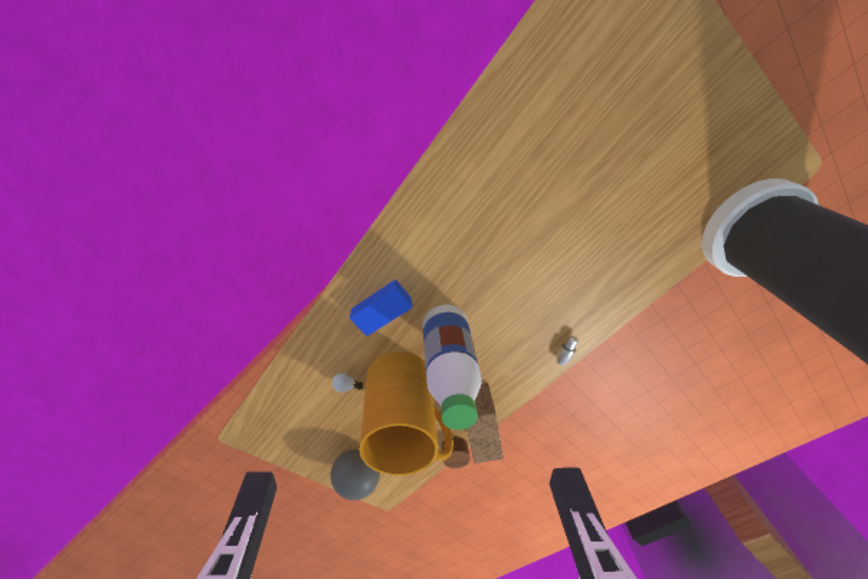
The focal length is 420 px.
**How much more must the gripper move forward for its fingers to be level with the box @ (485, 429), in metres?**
About 0.256 metres

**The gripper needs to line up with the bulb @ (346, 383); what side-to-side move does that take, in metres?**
Left 0.073 metres

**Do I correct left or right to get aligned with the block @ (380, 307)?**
Left

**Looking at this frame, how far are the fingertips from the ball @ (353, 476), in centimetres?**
About 42.0 centimetres

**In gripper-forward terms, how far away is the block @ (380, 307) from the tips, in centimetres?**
About 28.6 centimetres

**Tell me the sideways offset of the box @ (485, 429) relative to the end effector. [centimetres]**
Right 9.1 centimetres

